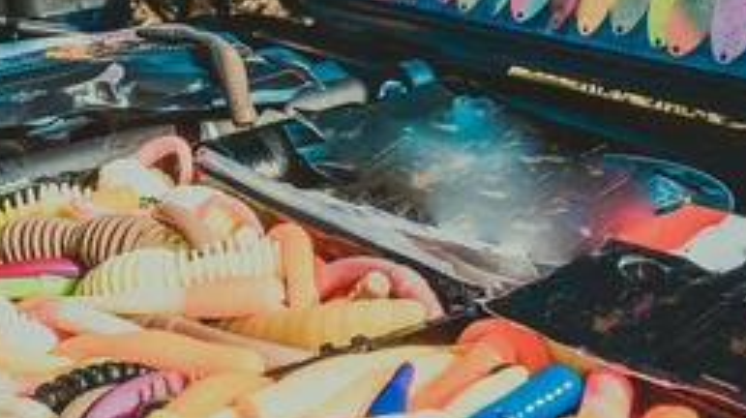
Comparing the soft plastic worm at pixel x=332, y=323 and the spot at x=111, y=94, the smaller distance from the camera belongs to the soft plastic worm at pixel x=332, y=323.
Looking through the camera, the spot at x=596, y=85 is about 38.2 cm away.
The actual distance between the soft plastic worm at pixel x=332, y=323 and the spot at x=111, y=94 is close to 12.1 cm.
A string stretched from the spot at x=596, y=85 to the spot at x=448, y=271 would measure 10.7 cm.
